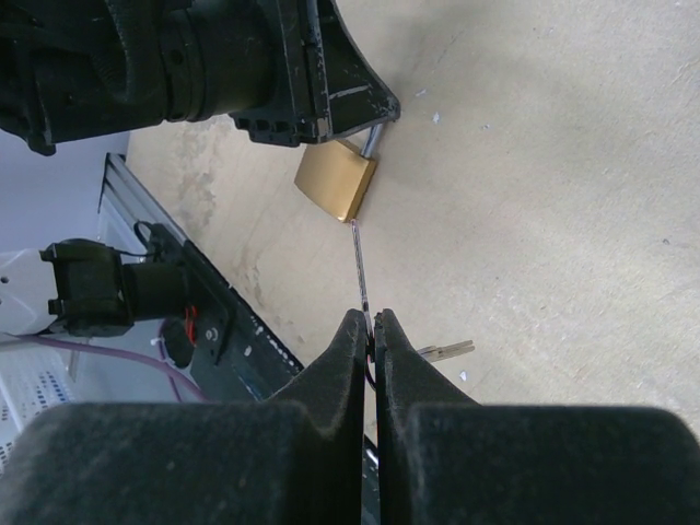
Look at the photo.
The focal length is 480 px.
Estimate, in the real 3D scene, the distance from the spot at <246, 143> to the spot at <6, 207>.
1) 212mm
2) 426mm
2
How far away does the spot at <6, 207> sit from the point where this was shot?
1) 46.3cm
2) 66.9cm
2
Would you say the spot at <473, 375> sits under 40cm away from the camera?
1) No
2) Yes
2
